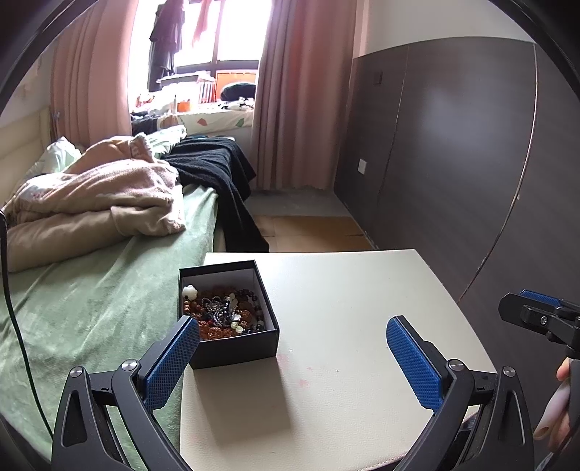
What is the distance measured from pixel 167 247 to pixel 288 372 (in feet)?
1.060

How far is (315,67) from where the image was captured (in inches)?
44.73

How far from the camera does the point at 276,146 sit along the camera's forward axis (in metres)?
1.459

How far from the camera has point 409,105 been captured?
2.558 ft

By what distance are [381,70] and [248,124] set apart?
100.4 centimetres

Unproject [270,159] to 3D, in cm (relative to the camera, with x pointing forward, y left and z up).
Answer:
(149.2, 15.3, 66.0)

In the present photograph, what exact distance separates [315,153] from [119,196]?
144.3 cm

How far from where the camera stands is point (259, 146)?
1.435 meters

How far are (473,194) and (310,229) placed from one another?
931mm

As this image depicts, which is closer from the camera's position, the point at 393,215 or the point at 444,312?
the point at 444,312

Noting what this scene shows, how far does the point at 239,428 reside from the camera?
16.7 centimetres

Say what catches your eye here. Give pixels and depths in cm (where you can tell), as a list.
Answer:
- black cloth (217, 170): 69.4 cm
- dark wardrobe (453, 163): 61.5 cm
- black open box (235, 347): 20.6 cm
- beige blanket (98, 203)
- cream table (344, 326): 28.9 cm
- green sheet (90, 308)

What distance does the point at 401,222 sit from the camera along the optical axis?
97.3cm

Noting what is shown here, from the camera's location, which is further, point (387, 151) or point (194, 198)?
point (387, 151)

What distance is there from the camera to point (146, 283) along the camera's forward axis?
1.003 ft

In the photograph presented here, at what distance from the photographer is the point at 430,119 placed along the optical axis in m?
0.681

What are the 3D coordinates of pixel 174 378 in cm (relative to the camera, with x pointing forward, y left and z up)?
(7.3, 4.9, -5.3)

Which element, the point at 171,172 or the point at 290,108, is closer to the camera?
the point at 171,172
